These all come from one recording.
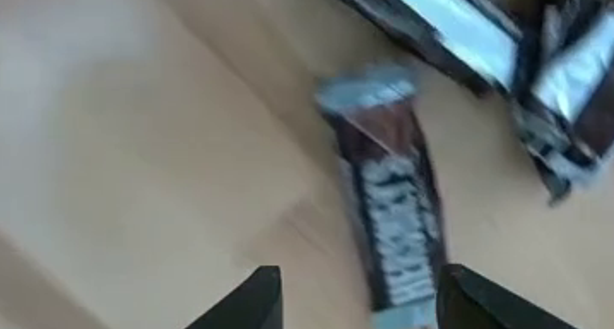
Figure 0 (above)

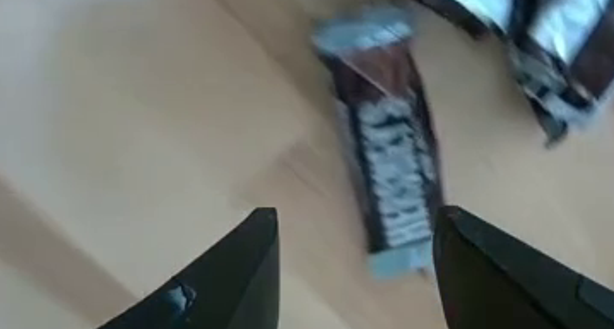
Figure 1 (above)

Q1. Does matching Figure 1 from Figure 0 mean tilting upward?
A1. No

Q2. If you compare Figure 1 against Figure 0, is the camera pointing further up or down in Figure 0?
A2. Up

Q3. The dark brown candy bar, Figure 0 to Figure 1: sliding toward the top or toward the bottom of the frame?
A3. Toward the top

